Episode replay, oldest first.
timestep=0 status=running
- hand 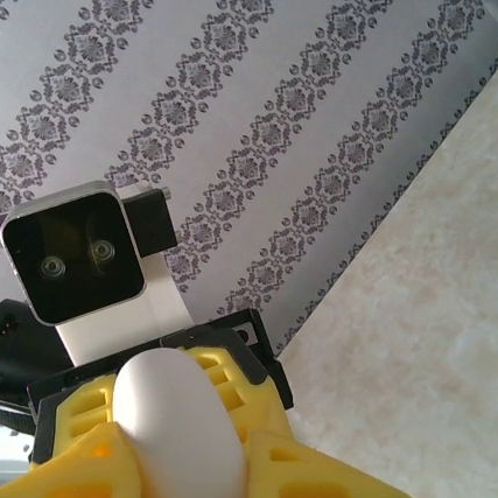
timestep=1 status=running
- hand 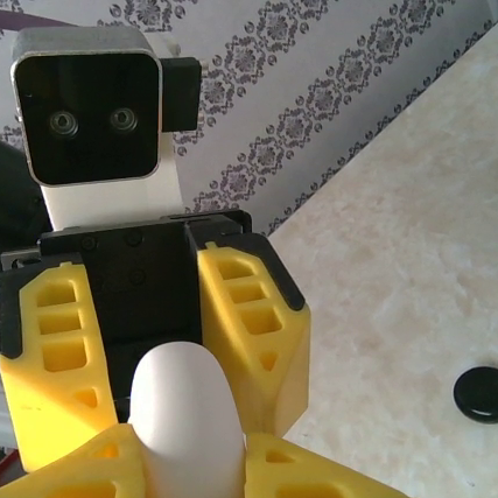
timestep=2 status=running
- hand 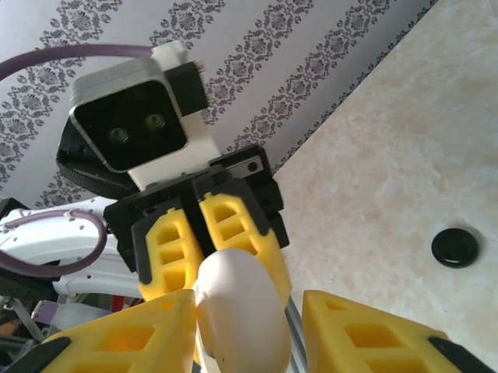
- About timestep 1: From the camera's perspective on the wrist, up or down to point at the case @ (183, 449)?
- Up
